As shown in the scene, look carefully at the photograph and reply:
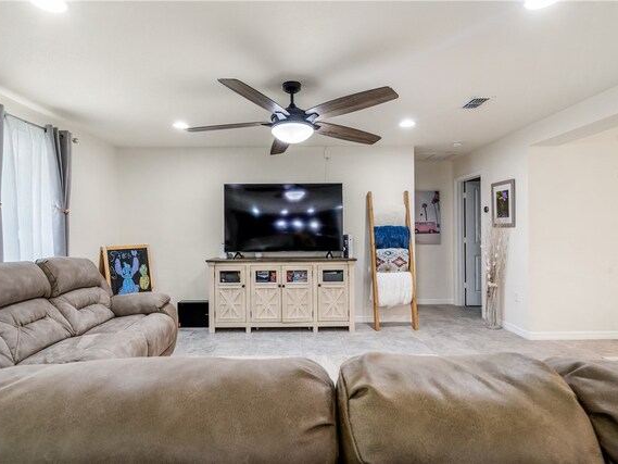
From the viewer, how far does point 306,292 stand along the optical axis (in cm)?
405

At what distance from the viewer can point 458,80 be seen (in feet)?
8.34

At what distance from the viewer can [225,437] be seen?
0.50m

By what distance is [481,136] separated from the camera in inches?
161

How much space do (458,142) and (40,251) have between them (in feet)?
16.4

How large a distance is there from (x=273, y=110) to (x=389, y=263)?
2.81 meters

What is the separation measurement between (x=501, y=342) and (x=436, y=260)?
1.98m

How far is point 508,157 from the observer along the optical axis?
4085mm

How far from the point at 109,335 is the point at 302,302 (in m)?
2.24

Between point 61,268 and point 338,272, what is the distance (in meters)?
2.87

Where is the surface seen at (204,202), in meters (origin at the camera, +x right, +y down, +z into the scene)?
(-1.50, -0.42, 4.49)

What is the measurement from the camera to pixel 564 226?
12.4ft

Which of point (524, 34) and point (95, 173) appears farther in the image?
point (95, 173)

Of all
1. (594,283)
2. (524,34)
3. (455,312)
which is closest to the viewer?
(524,34)

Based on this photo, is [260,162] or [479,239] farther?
[479,239]

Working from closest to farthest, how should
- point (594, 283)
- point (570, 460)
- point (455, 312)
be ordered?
point (570, 460), point (594, 283), point (455, 312)

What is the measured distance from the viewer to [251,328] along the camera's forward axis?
13.3ft

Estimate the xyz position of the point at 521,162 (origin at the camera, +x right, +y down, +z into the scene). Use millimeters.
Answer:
(2504, -820, 3844)

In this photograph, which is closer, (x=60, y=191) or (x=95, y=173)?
(x=60, y=191)

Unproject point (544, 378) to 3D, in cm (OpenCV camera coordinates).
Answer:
(44, 28, 61)

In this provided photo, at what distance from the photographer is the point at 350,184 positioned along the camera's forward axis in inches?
179

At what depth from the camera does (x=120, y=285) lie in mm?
4051

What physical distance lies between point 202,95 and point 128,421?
2731 mm
